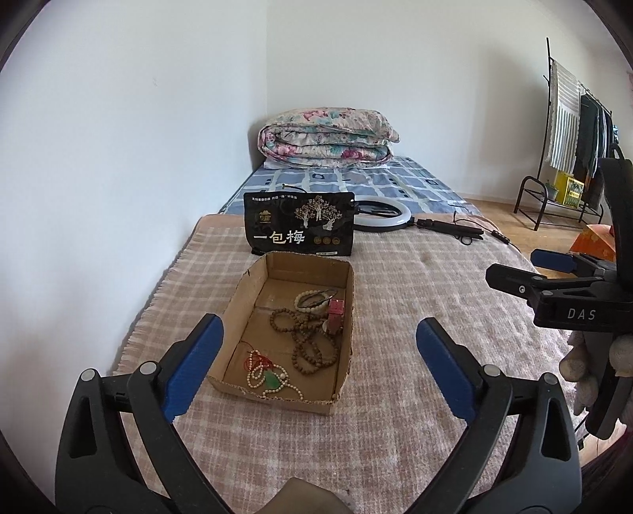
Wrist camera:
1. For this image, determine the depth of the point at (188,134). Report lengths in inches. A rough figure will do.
Around 22 inches.
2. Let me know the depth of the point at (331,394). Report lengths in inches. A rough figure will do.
Around 11 inches.
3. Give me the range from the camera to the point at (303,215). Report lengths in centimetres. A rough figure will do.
Around 51 centimetres.
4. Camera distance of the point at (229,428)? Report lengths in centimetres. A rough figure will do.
Around 23 centimetres.
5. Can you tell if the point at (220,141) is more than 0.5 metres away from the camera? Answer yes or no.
Yes.
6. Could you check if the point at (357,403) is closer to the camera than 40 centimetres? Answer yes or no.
Yes.
